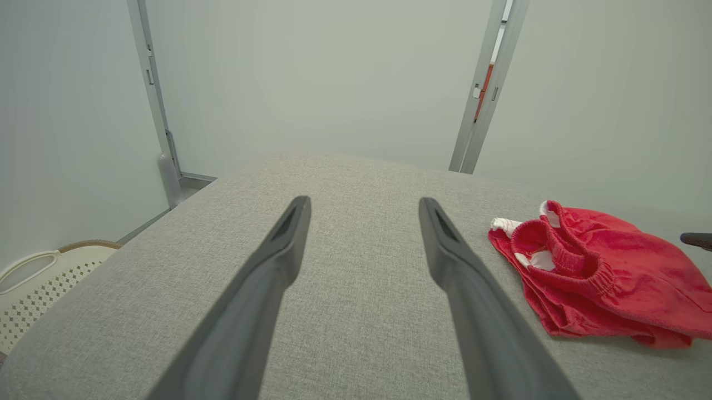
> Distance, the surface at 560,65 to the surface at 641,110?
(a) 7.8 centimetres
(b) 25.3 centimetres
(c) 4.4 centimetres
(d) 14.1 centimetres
(b)
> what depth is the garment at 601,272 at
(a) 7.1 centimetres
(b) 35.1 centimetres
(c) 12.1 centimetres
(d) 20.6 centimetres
(d)
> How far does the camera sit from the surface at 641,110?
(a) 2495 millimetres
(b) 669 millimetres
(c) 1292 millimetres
(b)
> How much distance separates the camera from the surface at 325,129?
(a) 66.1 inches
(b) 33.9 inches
(b)
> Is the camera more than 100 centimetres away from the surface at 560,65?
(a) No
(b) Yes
(a)
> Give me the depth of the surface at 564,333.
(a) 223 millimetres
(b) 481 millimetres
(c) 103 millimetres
(a)
